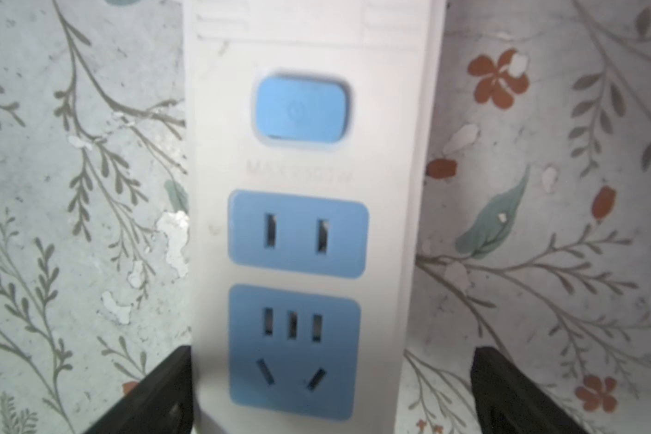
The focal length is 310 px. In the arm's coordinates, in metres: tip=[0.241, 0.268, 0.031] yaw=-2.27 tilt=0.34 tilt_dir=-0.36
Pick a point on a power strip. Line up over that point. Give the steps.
Power strip: at (309, 206)
Spot straight below the gripper: (338, 366)
Error right in the image ≈ -0.005 m
Error up in the image ≈ 0.051 m
Image right, in the arm's axes = (cos(yaw), sin(yaw)) = (cos(-2.27), sin(-2.27)) = (-0.644, -0.765)
Image up, in the arm's axes = (-sin(yaw), cos(yaw)) = (0.765, -0.644)
Move = error right * image right + error up * image up = -0.005 * (-0.644, -0.765) + 0.051 * (0.765, -0.644) = (0.042, -0.029) m
New position = tip + move = (0.241, 0.268) + (0.042, -0.029) = (0.283, 0.239) m
Distance to move = sqrt(0.042^2 + (-0.029)^2) = 0.051 m
Lined up to begin with (within 0.02 m)? 0.051 >= 0.02, so no
